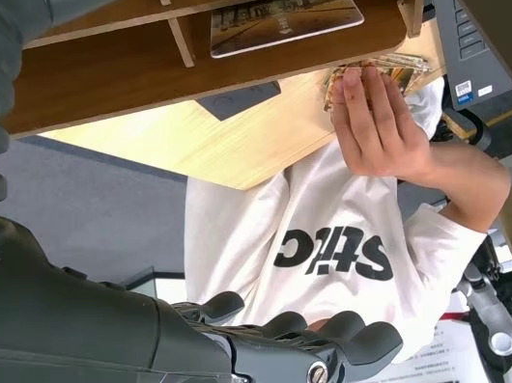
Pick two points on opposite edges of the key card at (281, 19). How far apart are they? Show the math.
Physical size ≈ 5.6 cm
Endpoints: (211, 35), (354, 3)
Apparent size = √((354 - 211)² + (35 - 3)²) = 147 px
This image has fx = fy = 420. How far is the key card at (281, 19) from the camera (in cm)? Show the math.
Distance = focal length · physical size / apparent size = 420 · 5.6 / 147 = 16.0 cm
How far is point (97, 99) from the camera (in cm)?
19.6
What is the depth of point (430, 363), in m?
6.537
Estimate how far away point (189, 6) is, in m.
0.165
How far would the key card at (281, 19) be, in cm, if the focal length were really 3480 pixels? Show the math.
Distance = focal length · physical size / apparent size = 3480 · 5.6 / 147 = 132.6 cm
